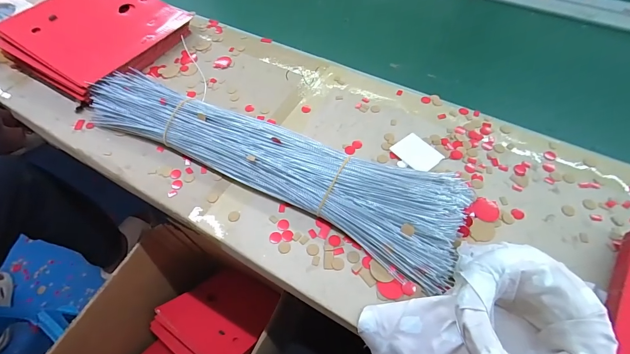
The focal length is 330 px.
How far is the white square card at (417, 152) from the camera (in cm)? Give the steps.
Endpoints: (399, 140), (434, 167)
Physical size ≈ 5.7 cm
Size in pixels = √((434 - 399)² + (167 - 140)²) = 44 px
Distance from the camera = focal length × physical size / size in pixels = 330 × 5.7 / 44 = 42.8 cm
